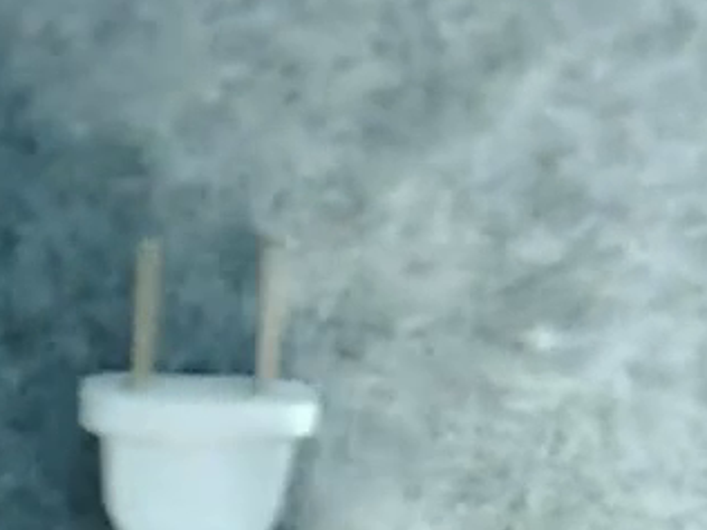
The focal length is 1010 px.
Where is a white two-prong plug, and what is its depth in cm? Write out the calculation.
Pixel: (198, 448)
Edges: (104, 495), (294, 454)
Size in pixels = √((294 - 104)² + (495 - 454)²) = 194 px
True size ≈ 2.0 cm
Depth = focal length × true size / size in pixels = 1010 × 2.0 / 194 = 10.4 cm
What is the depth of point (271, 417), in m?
0.10
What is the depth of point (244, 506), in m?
0.10
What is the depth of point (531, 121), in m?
0.11
